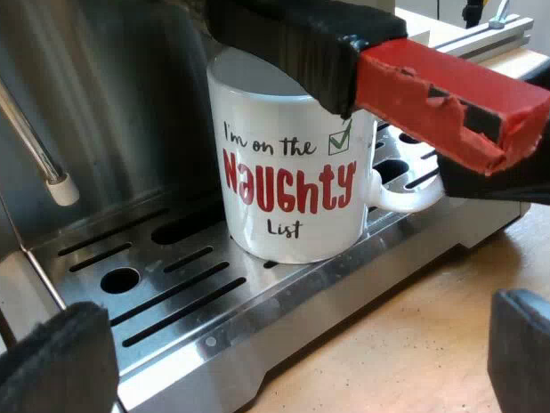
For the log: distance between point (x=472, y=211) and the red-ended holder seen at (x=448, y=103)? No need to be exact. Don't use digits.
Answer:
two hundred twenty-eight millimetres
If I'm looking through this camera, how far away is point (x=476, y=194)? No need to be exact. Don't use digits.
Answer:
two hundred thirty-nine millimetres
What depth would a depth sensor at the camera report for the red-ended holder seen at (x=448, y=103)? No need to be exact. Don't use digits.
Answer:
one hundred twenty-eight millimetres
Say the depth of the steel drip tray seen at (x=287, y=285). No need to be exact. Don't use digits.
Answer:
two hundred seventy-three millimetres
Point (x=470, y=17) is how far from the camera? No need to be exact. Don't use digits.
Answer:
one thousand thirteen millimetres
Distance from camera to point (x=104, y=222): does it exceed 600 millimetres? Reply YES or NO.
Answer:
NO
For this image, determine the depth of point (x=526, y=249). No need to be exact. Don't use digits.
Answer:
three hundred sixty-eight millimetres
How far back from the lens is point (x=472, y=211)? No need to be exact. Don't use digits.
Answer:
three hundred thirty-eight millimetres
